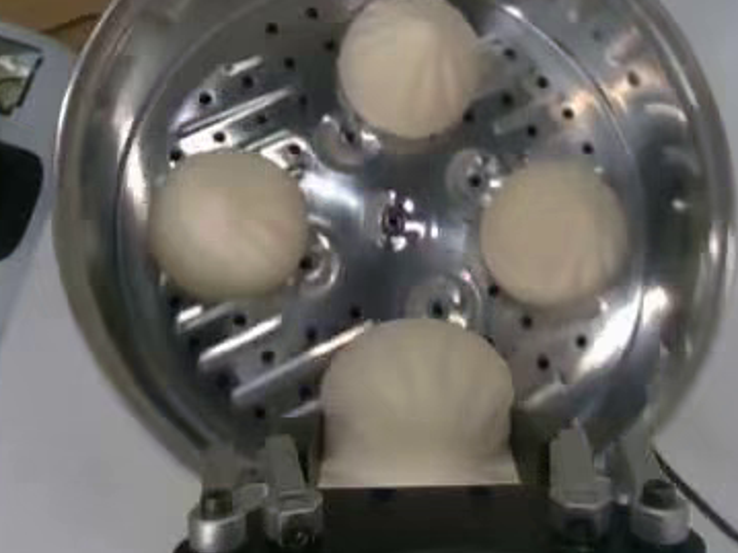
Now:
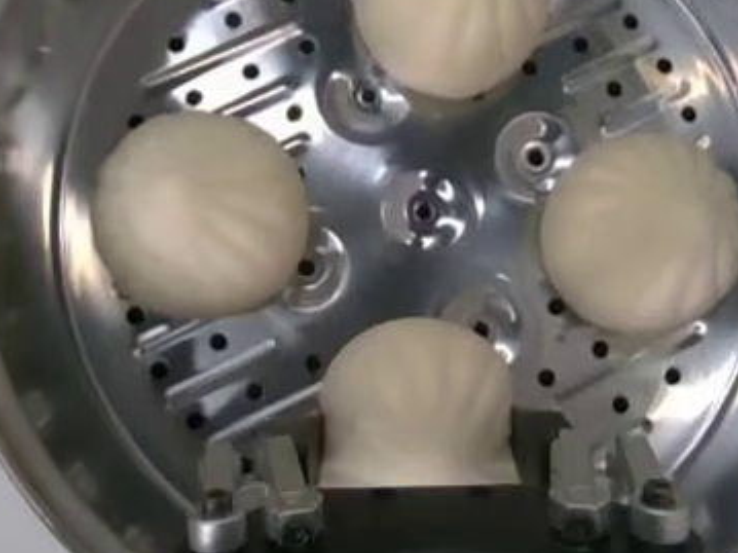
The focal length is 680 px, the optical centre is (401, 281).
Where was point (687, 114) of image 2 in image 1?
[587, 147]
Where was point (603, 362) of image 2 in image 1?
[529, 332]
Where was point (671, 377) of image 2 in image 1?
[580, 342]
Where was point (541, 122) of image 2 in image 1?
[478, 155]
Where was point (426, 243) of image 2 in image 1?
[395, 243]
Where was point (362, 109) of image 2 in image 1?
[346, 147]
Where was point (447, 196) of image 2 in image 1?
[409, 208]
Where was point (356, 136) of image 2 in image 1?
[342, 166]
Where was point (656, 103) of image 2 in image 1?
[564, 140]
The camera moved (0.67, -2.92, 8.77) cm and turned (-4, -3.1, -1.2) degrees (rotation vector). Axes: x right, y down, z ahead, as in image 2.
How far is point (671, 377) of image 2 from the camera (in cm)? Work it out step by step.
Same point in image 1: (580, 342)
Lens distortion: small
Without the rotation = (580, 342) rotated by (4, 3.1, 1.2) degrees = (618, 299)
Shift in y = 299 - 377 = -78 px
Pixels from centre = 299 - 281 = 18 px
Depth = (focal length * move down - pixels from centre * move ahead) / shift = (680 * (-2.92) - 18 * 8.77) / (-78) = (-1985.6 - 157.86) / (-78) = -2143.46 / (-78) = 27.5 cm
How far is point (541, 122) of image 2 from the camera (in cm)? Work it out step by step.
Same point in image 1: (478, 155)
Lens distortion: small
Without the rotation = (478, 155) rotated by (4, 3.1, 1.2) degrees = (520, 106)
Shift in x = 520 - 541 = -21 px
Pixels from centre = 520 - 401 = 119 px
Depth = (focal length * move right - pixels from centre * move ahead) / shift = (680 * 0.67 - 119 * 8.77) / (-21) = (455.6 - 1043.63) / (-21) = -588.03 / (-21) = 28.0 cm
